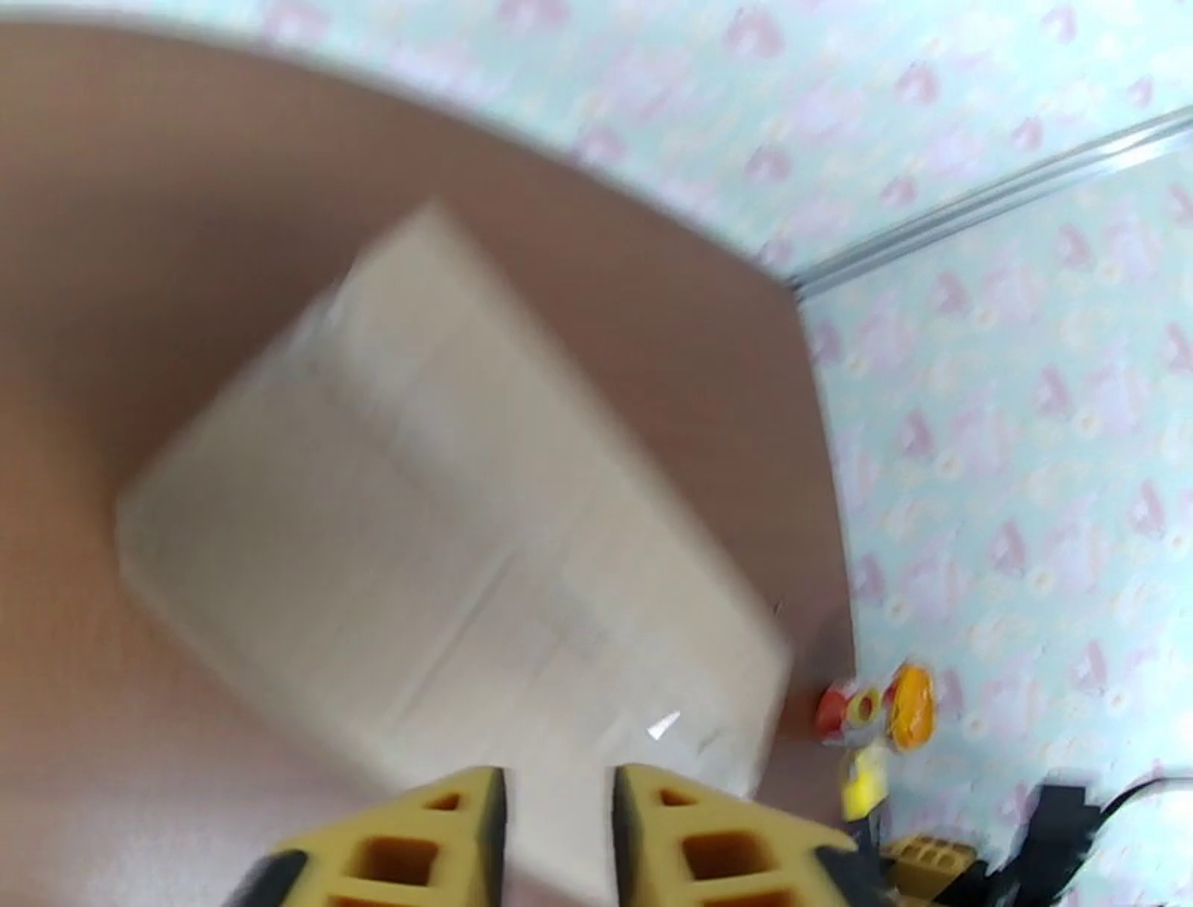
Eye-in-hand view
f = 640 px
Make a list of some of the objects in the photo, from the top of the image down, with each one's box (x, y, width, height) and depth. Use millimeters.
- cardboard box: [119, 209, 668, 694]; 160 mm
- yellow plastic object: [887, 664, 48, 86]; 500 mm
- yellow plastic object: [841, 741, 48, 81]; 226 mm
- yellow plastic object: [883, 835, 94, 68]; 235 mm

